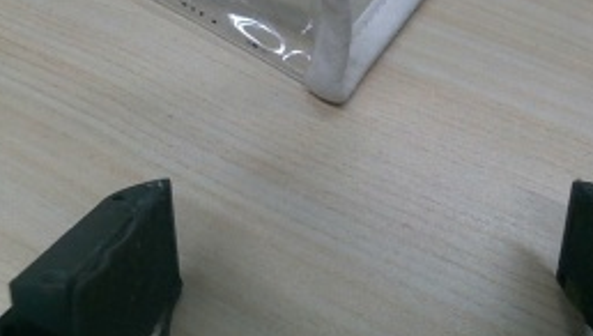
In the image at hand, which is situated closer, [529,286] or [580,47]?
[529,286]

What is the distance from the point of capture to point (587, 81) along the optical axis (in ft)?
0.410

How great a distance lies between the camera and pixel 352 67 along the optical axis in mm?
129

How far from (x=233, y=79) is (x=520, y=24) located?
0.264 feet

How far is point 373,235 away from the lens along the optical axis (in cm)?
10.8

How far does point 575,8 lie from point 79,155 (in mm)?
138

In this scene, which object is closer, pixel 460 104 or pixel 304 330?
pixel 304 330

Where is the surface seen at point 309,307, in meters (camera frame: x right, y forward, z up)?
(0.003, 0.102, -0.028)

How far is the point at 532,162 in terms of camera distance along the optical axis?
0.376 feet

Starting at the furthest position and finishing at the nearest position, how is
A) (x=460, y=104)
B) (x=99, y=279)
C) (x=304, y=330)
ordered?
(x=460, y=104) → (x=304, y=330) → (x=99, y=279)

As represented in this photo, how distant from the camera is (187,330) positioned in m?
0.101

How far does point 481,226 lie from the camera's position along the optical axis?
0.354 feet

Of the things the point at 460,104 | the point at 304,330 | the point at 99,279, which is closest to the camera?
the point at 99,279

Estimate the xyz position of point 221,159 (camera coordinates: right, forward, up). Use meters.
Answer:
(-0.018, 0.120, 0.002)

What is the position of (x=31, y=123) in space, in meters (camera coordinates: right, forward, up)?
(-0.066, 0.128, 0.011)

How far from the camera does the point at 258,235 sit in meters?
0.110

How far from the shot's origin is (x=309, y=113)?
0.410 ft

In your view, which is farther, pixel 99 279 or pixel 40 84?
pixel 40 84

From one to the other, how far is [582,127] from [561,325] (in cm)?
5.0

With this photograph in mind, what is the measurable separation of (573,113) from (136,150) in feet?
0.353

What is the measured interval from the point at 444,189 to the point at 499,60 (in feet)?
0.138

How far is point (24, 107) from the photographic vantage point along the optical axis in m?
0.131

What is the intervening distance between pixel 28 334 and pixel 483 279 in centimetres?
8.2
